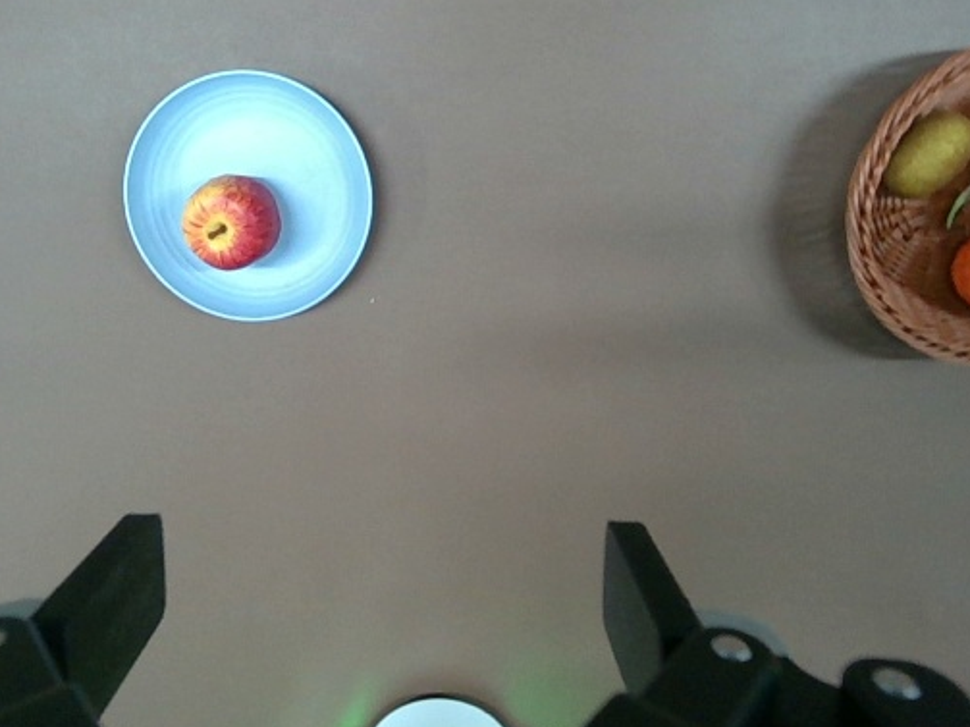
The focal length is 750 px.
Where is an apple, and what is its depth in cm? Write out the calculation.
Location: (230, 216)
Edge pixels: (187, 243), (275, 199)
Apparent size = √((275 - 187)² + (243 - 199)²) = 98 px
Real size ≈ 7.4 cm
Distance from the camera = focal length · real size / apparent size = 750 · 7.4 / 98 = 56.6 cm
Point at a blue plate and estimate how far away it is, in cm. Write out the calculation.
Location: (253, 124)
Edge pixels: (247, 70), (247, 321)
Apparent size = 321 - 70 = 251 px
Real size ≈ 20.0 cm
Distance from the camera = focal length · real size / apparent size = 750 · 20.0 / 251 = 59.8 cm
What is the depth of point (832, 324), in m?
0.631
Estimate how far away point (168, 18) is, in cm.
59.2
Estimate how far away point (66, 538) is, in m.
0.684
